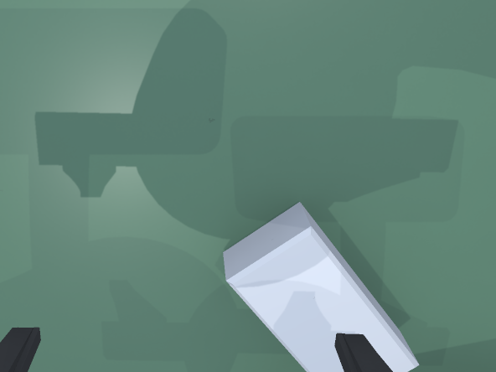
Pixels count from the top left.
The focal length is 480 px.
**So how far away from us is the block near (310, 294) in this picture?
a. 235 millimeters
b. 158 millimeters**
b. 158 millimeters

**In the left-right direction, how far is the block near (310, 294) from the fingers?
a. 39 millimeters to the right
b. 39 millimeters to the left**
a. 39 millimeters to the right

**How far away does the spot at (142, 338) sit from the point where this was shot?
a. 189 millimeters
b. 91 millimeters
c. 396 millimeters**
a. 189 millimeters

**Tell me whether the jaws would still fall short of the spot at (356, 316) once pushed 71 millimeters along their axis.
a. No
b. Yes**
a. No

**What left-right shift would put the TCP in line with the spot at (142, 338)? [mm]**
19 millimeters to the left.

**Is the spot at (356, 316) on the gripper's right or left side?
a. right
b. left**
a. right

